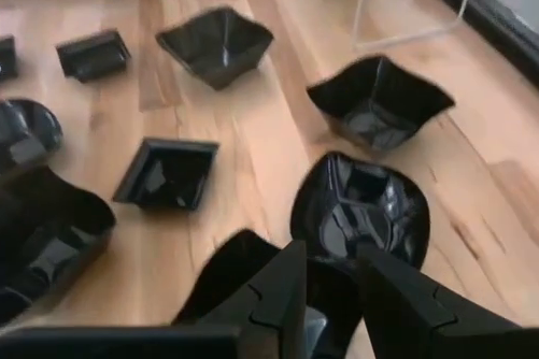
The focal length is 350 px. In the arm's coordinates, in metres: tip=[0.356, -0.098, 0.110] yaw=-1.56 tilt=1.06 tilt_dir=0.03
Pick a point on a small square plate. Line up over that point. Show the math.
Small square plate: at (165, 178)
Going straight down, the gripper lands at: (323, 349)
Offset right in the picture ≈ -0.114 m
Offset up in the picture ≈ 0.121 m
Picture right, in the arm's axes = (cos(yaw), sin(yaw)) = (cos(-1.56), sin(-1.56)) = (0.011, -1.000)
Picture up, in the arm's axes = (-sin(yaw), cos(yaw)) = (1.000, 0.011)
Move = offset right × picture right + offset up × picture up = -0.114 × (0.011, -1.000) + 0.121 × (1.000, 0.011) = (0.120, 0.115) m
New position = tip + move = (0.356, -0.098) + (0.120, 0.115) = (0.476, 0.017) m
Length of the move = √(0.120² + 0.115²) = 0.166 m
Already lined up (within 0.02 m)? 0.166 ≥ 0.02, so no
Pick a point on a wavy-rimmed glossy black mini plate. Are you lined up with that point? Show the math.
Wavy-rimmed glossy black mini plate: at (31, 237)
Going straight down, the gripper lands at: (323, 349)
Offset right in the picture ≈ -0.198 m
Offset up in the picture ≈ 0.075 m
Picture right, in the arm's axes = (cos(yaw), sin(yaw)) = (cos(-1.56), sin(-1.56)) = (0.011, -1.000)
Picture up, in the arm's axes = (-sin(yaw), cos(yaw)) = (1.000, 0.011)
Move = offset right × picture right + offset up × picture up = -0.198 × (0.011, -1.000) + 0.075 × (1.000, 0.011) = (0.073, 0.199) m
New position = tip + move = (0.356, -0.098) + (0.073, 0.199) = (0.429, 0.101) m
Length of the move = √(0.073² + 0.199²) = 0.212 m
Lined up (within 0.02 m)? 0.212 ≥ 0.02, so no
